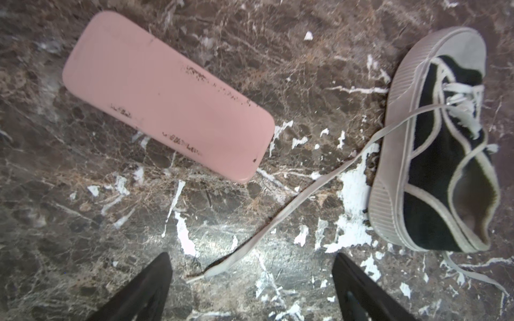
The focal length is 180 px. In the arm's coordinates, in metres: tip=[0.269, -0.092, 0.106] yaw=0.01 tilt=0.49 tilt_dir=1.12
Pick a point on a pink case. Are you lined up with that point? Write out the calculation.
Pink case: at (166, 94)
Going straight down, the gripper lands at: (226, 209)
Gap right in the image ≈ -0.050 m
Gap up in the image ≈ 0.100 m
Image right, in the arm's axes = (cos(yaw), sin(yaw)) = (cos(0.01), sin(0.01)) = (1.000, 0.010)
Image up, in the arm's axes = (-sin(yaw), cos(yaw)) = (-0.010, 1.000)
Move = gap right × image right + gap up × image up = -0.050 × (1.000, 0.010) + 0.100 × (-0.010, 1.000) = (-0.051, 0.100) m
Target = tip + move = (0.269, -0.092) + (-0.051, 0.100) = (0.218, 0.008) m
Length of the move = √((-0.051)² + 0.100²) = 0.112 m
Lined up (within 0.02 m)? 0.112 ≥ 0.02, so no
